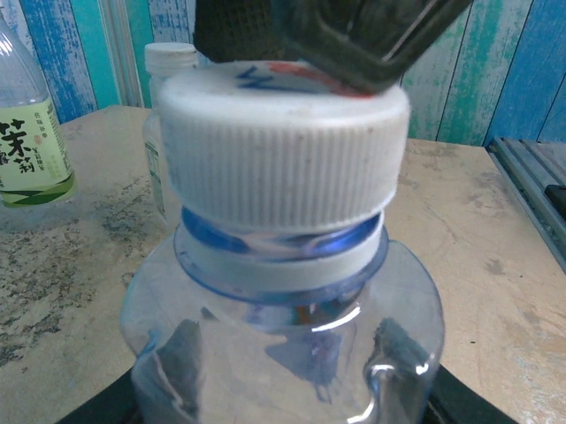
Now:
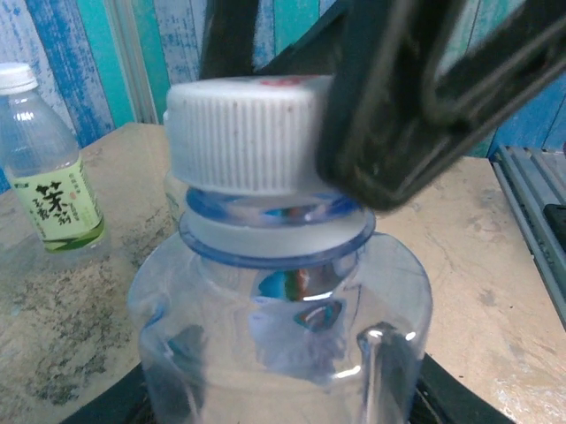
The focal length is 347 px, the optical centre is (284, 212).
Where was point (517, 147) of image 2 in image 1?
[512, 139]
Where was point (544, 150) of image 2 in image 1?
[539, 142]
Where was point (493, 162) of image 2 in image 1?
[490, 152]
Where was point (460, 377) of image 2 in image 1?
[471, 344]
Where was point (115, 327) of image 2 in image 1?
[76, 287]
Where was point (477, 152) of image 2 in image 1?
[472, 142]
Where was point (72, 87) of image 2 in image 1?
[53, 60]
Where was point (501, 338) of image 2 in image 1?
[514, 305]
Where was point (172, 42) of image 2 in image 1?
[163, 23]
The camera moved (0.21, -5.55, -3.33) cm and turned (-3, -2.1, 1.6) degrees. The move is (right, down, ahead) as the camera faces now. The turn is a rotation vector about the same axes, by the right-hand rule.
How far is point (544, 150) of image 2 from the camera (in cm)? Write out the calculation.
In image 1: (539, 142)
Lens distortion: small
Corrected for the turn = (539, 142) rotated by (3, 2.1, -1.6) degrees = (560, 113)
Disparity in y = 113 - 150 = -37 px
Pixels from centre = 113 - 212 = -99 px
Depth = (focal length · move down - pixels from centre · move ahead) / disparity = (347 · (-5.55) - (-99) · (-3.33)) / (-37) = (-1925.85 - 329.67) / (-37) = -2255.52 / (-37) = 61.0 cm
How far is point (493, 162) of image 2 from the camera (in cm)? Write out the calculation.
In image 1: (490, 152)
Lens distortion: small
Corrected for the turn = (490, 152) rotated by (3, 2.1, -1.6) degrees = (508, 125)
Disparity in y = 125 - 162 = -37 px
Pixels from centre = 125 - 212 = -87 px
Depth = (focal length · move down - pixels from centre · move ahead) / disparity = (347 · (-5.55) - (-87) · (-3.33)) / (-37) = (-1925.85 - 289.71) / (-37) = -2215.56 / (-37) = 59.9 cm
